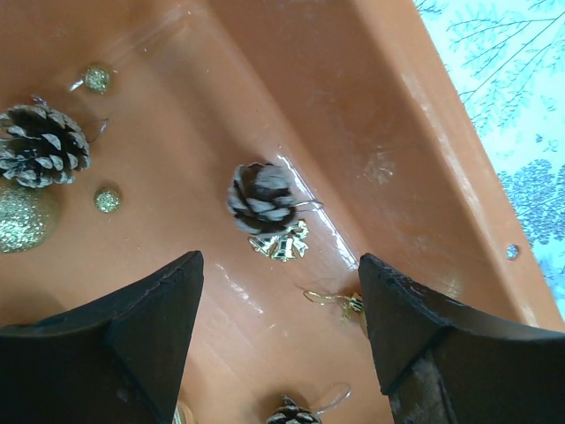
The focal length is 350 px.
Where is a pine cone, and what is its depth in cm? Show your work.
Location: (46, 147)
Endpoints: (45, 104), (45, 185)
Size in pixels = 185 - 104 = 81 px
True size ~ 3.7 cm
Distance from the camera = focal length * true size / size in pixels = 350 * 3.7 / 81 = 16.0 cm
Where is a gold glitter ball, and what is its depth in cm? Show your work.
Location: (107, 198)
Endpoints: (108, 188), (108, 213)
Size in pixels = 213 - 188 = 25 px
True size ~ 1.3 cm
Distance from the camera = focal length * true size / size in pixels = 350 * 1.3 / 25 = 18.2 cm
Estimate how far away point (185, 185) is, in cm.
19.6
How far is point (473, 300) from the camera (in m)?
0.152
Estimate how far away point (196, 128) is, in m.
0.191
